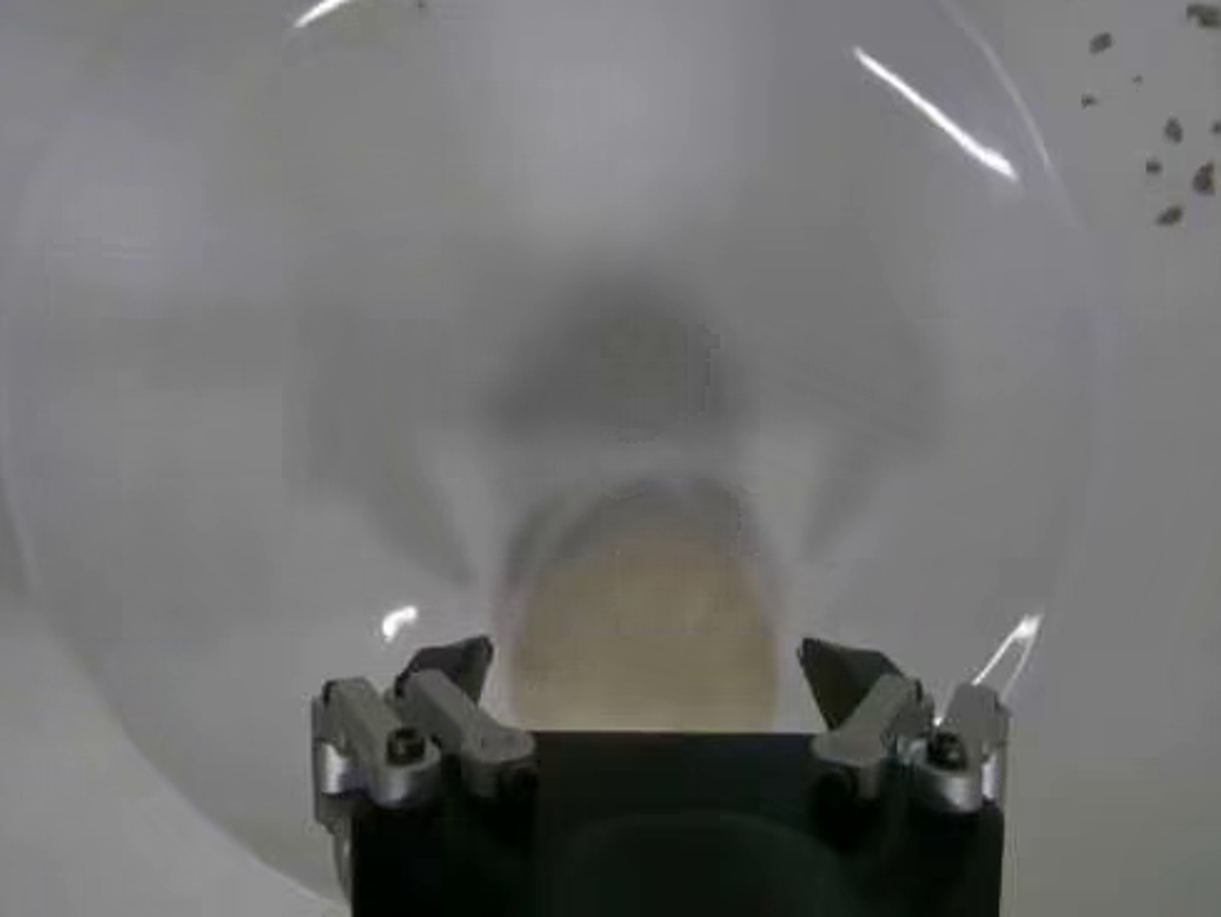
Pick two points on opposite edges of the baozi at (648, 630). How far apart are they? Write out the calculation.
Actual size ≈ 8.1 cm
Endpoints: (519, 630), (771, 630)
Apparent size = 771 − 519 = 252 px
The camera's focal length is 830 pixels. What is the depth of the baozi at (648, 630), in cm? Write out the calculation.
Depth = focal length × actual size ÷ apparent size = 830 × 8.1 ÷ 252 = 26.7 cm
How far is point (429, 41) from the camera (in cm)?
24.5
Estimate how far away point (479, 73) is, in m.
0.249
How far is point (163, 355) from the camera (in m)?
0.237
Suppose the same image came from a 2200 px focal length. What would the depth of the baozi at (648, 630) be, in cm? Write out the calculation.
Depth = focal length × actual size ÷ apparent size = 2200 × 8.1 ÷ 252 = 70.7 cm
